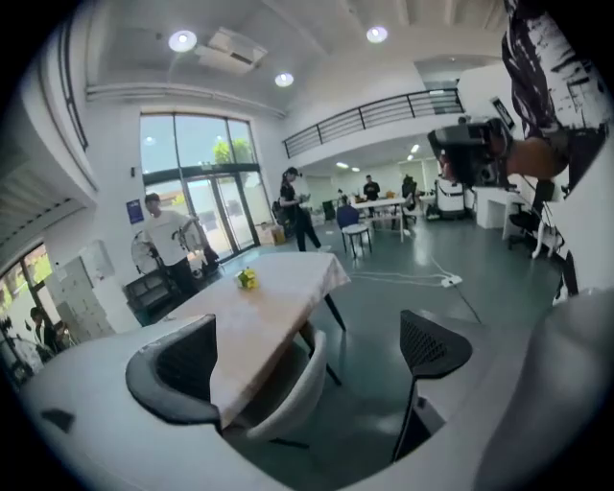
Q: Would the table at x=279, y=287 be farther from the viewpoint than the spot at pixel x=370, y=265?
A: Nope
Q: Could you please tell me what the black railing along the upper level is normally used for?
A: Keeping people from falling
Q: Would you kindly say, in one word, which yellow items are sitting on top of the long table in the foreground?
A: Flowers
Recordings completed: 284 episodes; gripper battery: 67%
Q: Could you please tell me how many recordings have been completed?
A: So far, 284 episodes have been completed.
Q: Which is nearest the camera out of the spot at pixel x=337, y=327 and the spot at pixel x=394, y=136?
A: The spot at pixel x=337, y=327
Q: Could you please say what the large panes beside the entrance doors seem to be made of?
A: The large panes seem to be made of clear glass.
